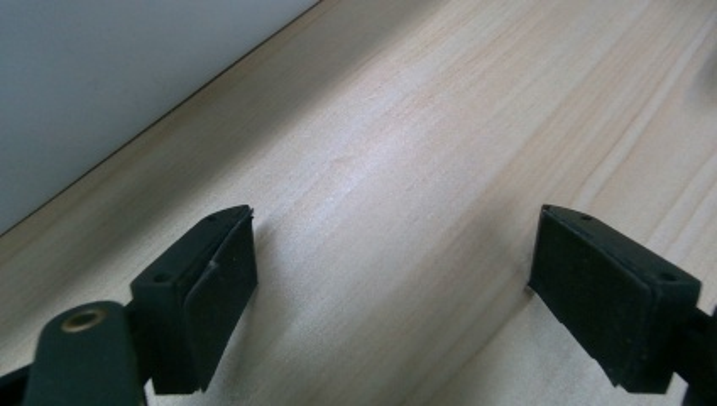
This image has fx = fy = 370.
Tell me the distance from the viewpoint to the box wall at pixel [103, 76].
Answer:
8.4 centimetres
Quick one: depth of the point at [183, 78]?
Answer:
10.4 centimetres
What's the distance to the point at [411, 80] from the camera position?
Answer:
12.3 centimetres
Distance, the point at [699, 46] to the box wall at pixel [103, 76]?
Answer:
19.1 centimetres
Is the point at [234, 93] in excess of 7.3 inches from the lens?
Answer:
No
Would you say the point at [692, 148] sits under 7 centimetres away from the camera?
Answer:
No
